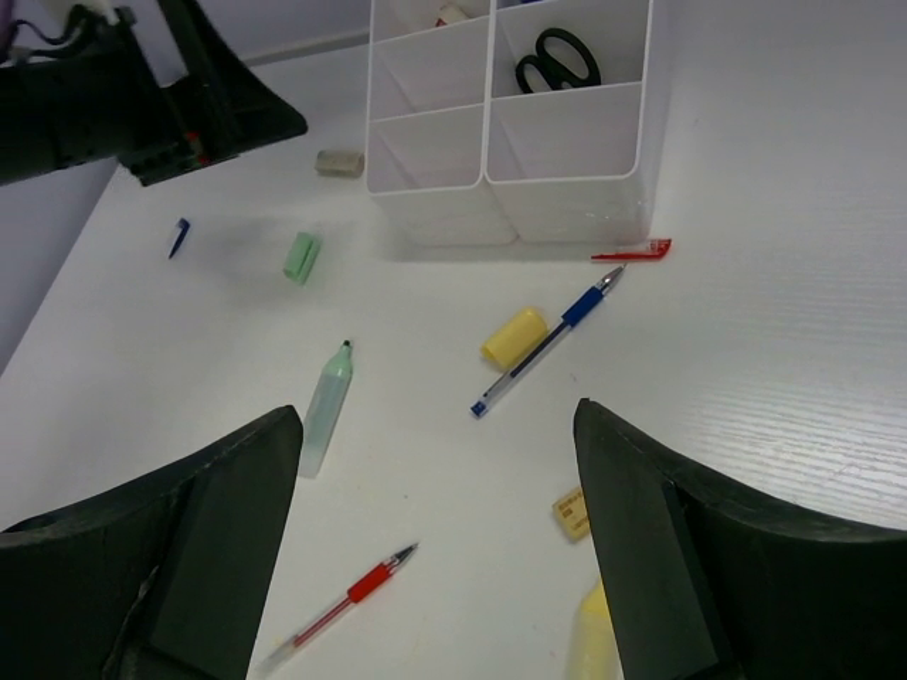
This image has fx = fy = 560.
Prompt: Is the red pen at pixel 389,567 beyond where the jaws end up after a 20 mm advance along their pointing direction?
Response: Yep.

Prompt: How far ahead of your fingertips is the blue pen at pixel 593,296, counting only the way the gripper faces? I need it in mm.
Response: ~171 mm.

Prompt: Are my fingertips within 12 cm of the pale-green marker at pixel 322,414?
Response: Nope.

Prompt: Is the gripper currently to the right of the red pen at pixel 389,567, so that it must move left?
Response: Yep.

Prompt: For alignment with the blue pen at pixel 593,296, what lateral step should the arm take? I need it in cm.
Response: 9.3 cm to the right.

